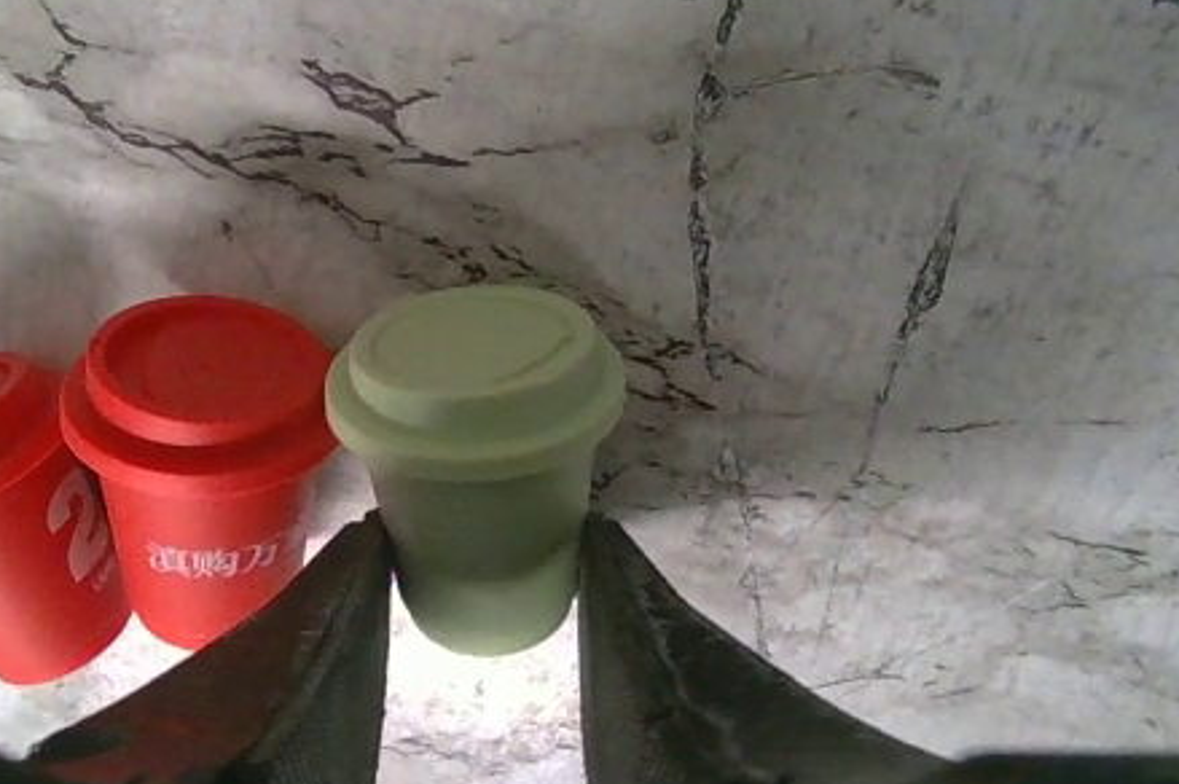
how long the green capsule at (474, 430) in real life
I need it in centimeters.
approx. 4.8 centimeters
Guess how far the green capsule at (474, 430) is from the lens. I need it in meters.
approx. 0.118 meters
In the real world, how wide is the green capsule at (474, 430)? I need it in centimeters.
approx. 3.3 centimeters
